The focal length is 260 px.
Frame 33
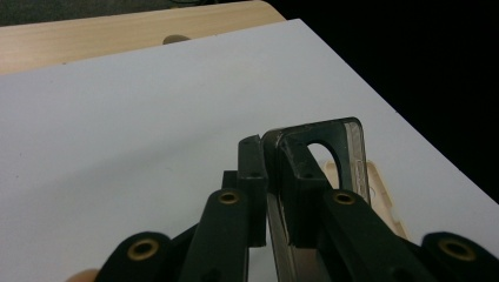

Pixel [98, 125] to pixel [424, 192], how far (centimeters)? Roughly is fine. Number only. 40
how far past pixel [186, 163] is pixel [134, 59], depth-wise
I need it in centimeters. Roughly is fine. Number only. 5
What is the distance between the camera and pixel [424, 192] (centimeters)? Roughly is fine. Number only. 33
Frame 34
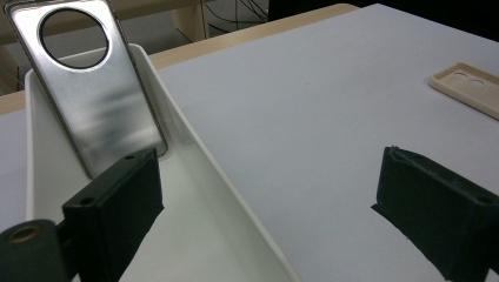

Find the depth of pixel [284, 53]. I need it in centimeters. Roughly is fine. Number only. 43
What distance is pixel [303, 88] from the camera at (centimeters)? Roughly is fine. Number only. 36
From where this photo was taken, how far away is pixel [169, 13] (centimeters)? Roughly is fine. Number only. 232
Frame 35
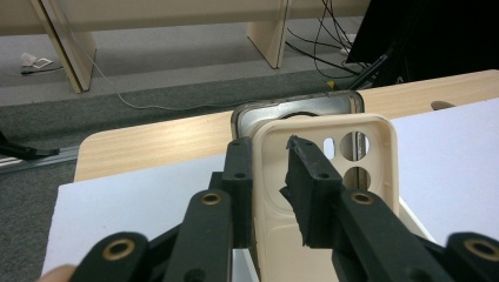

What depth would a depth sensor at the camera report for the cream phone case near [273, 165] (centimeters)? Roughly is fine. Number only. 12
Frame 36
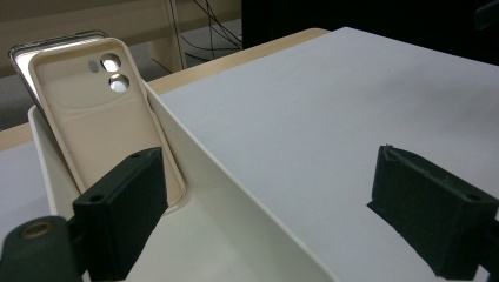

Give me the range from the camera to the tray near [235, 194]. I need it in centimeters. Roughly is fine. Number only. 16
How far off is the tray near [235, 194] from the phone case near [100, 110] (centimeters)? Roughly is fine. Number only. 16
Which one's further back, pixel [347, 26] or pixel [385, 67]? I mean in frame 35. pixel [347, 26]
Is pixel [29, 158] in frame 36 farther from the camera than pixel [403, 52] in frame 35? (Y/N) N
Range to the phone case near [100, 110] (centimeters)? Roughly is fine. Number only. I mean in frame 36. 24
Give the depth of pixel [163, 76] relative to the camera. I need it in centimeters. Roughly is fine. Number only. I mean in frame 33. 31
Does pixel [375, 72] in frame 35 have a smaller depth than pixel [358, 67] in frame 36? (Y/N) N
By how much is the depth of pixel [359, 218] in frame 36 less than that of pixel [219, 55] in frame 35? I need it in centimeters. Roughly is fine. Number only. 159
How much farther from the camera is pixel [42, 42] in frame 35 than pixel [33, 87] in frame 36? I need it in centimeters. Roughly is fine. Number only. 160
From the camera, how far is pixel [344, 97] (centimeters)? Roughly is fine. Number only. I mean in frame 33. 39
